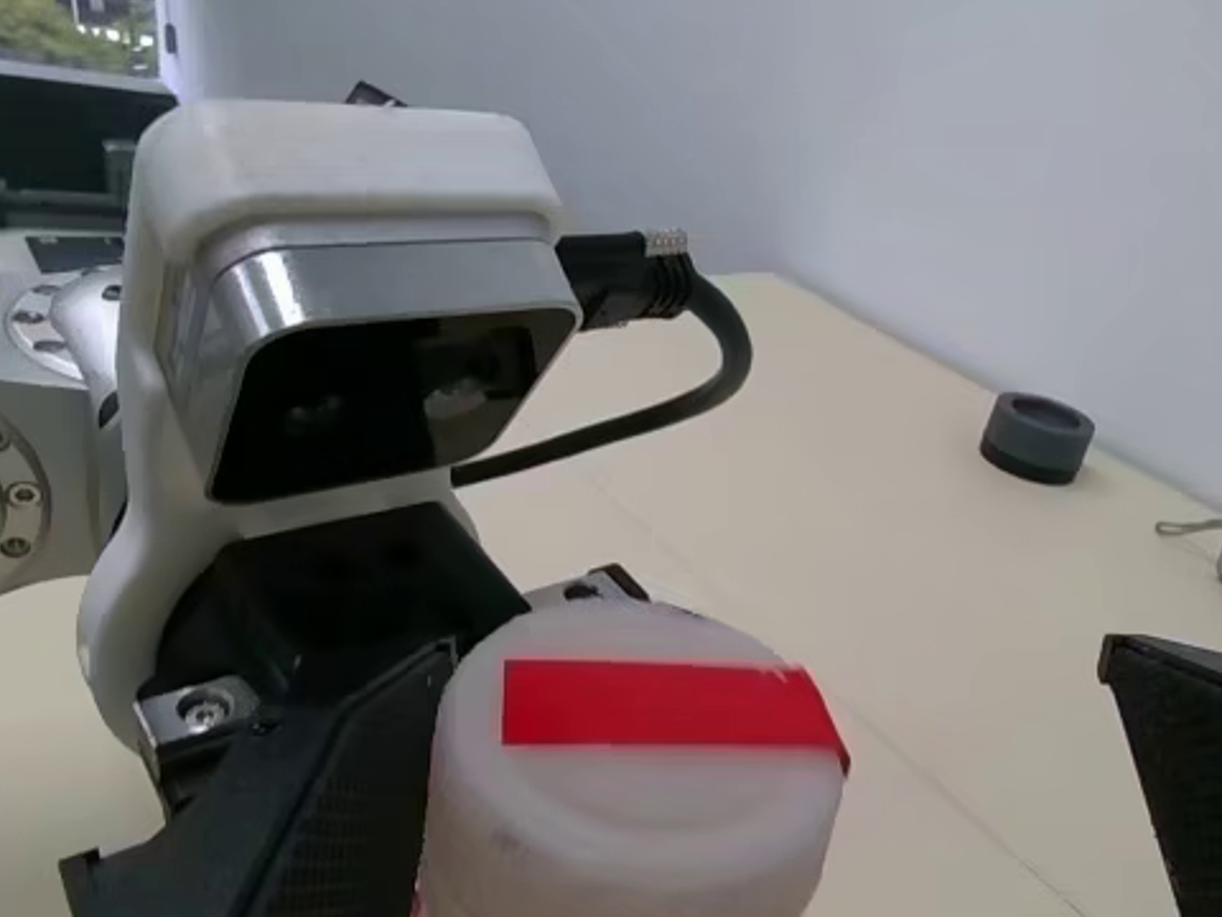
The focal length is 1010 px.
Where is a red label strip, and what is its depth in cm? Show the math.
Location: (566, 701)
Opposite edges: (505, 695), (830, 720)
Apparent size = √((830 - 505)² + (720 - 695)²) = 326 px
Actual size ≈ 3.3 cm
Depth = focal length × actual size / apparent size = 1010 × 3.3 / 326 = 10.2 cm
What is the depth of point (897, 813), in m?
0.341
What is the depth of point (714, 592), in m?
0.437
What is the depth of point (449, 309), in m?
0.109
